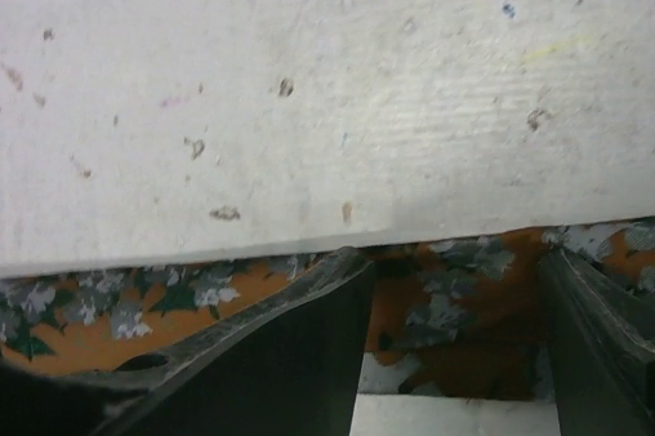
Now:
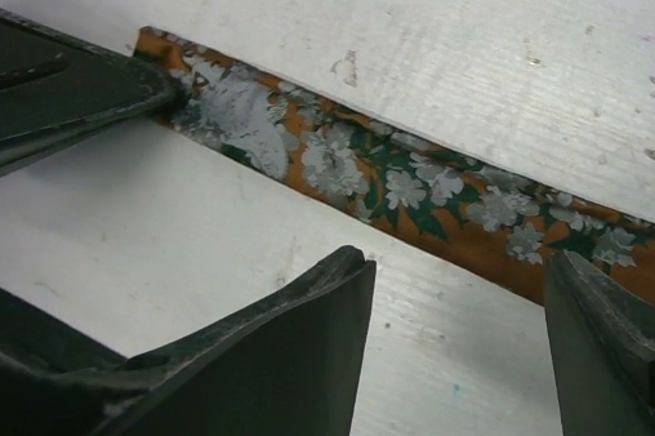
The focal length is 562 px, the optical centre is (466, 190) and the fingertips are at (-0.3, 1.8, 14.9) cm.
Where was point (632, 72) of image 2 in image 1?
[167, 143]
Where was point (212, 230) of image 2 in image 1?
out of view
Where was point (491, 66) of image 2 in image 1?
[56, 197]
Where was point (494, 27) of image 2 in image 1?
[42, 159]
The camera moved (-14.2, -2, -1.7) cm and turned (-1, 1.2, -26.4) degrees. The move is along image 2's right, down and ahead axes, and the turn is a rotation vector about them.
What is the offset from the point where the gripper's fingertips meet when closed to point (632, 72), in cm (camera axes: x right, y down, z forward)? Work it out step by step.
In image 1: (167, 143)
Lens distortion: small
With the camera's turn undone = (167, 143) rotated by (1, -1.2, 26.4) degrees = (206, 0)
Parallax in x = 206 - 632 = -426 px
Pixels from centre = 206 - 466 = -260 px
Depth = (focal length * move right - pixels from centre * move ahead) / parallax = (562 * (-14.2) - (-260) * (-1.7)) / (-426) = (-7980.4 - 442) / (-426) = -8422.4 / (-426) = 19.8 cm
Right of the camera = (x - centre x) * depth / focal length = (632 - 466) * 19.8 / 562 = 5.8 cm
Down from the camera = (y - centre y) * depth / focal length = (72 - 190) * 19.8 / 562 = -4.2 cm
Offset = (right, down, depth) - fingertips = (5.8, -4.2, 19.8) - (-0.3, 1.8, 14.9) = (6.1, -6.0, 4.9) cm
Between the fingers? no
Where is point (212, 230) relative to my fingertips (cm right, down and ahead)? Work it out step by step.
In image 1: out of view, so can't triangulate
Estimated depth ≈ 22.9 cm
Right of the camera = (x - centre x) * depth / focal length = (212 - 466) * 22.9 / 562 = -10.3 cm
Down from the camera = (y - centre y) * depth / focal length = (230 - 190) * 22.9 / 562 = 1.6 cm
Offset = (right, down, depth) - fingertips = (-10.3, 1.6, 22.9) - (-0.3, 1.8, 14.9) = (-10.0, -0.2, 8.0) cm
Between the fingers? no
